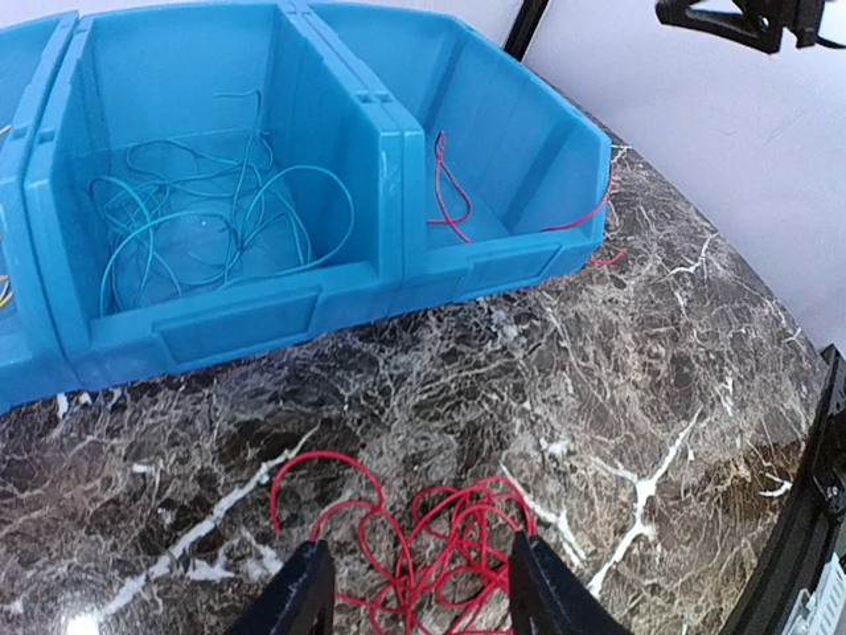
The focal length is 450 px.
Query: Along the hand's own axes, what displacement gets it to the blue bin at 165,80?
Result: left: 18.4 centimetres, up: 13.9 centimetres, forward: 25.1 centimetres
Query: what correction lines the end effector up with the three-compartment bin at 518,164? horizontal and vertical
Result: right: 7.5 centimetres, up: 6.3 centimetres
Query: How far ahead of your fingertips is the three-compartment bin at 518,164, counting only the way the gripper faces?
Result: 27.1 centimetres
